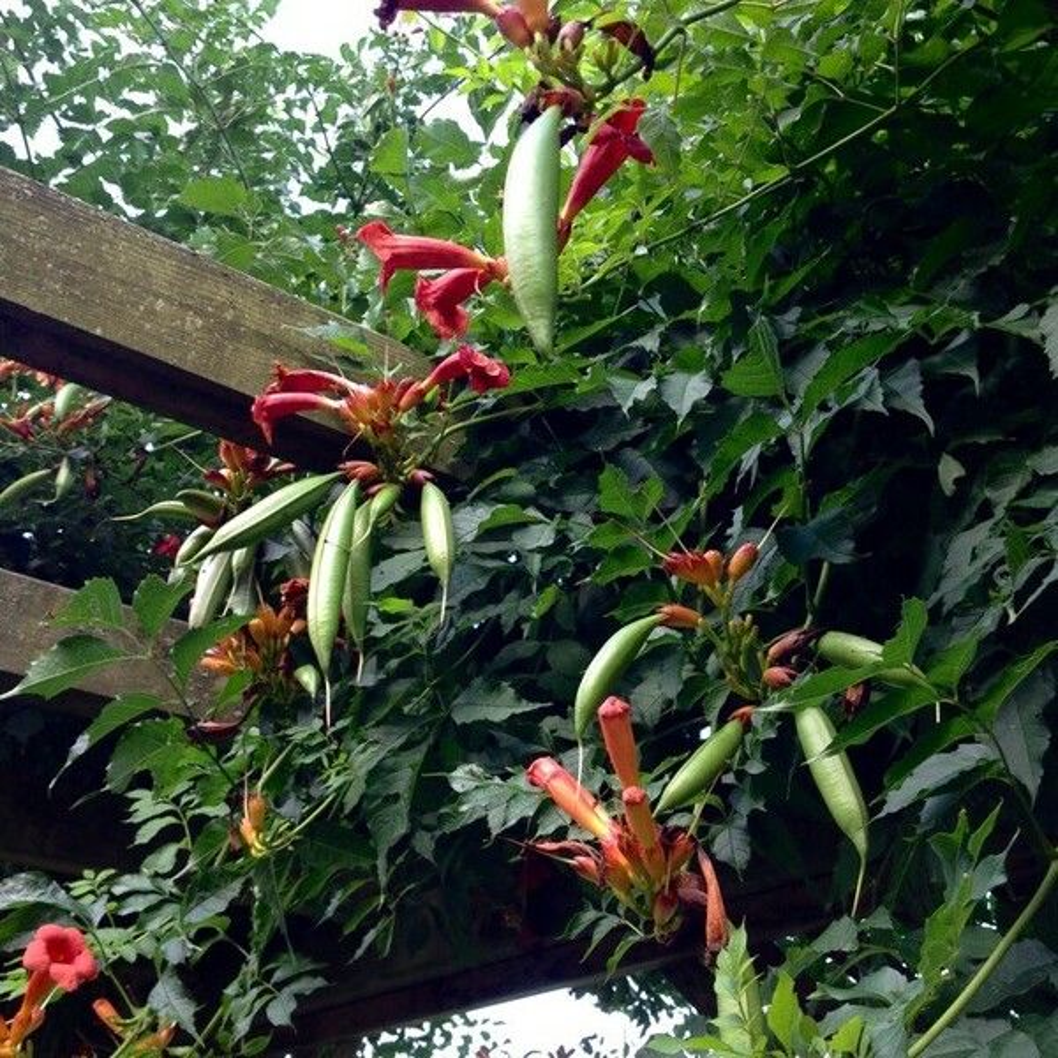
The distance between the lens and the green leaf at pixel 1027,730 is 1.08 m.
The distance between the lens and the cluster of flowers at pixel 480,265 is 1.29 m.
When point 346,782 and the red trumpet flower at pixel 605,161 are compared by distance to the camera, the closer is the red trumpet flower at pixel 605,161.
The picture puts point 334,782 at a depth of 1.41 m.
